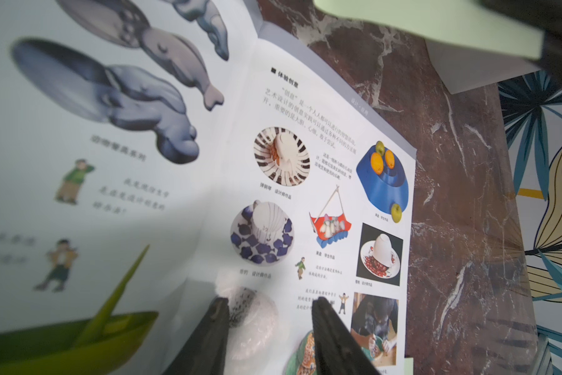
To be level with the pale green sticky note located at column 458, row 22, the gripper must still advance 32 mm.
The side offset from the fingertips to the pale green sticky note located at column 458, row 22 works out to 70 mm right.
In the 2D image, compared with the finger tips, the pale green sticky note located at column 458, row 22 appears higher.
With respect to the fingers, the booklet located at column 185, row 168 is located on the left.
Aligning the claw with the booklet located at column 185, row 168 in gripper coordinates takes 38 mm left and 52 mm up.
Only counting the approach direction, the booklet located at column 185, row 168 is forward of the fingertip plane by 26 mm.
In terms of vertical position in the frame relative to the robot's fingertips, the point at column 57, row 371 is further down.
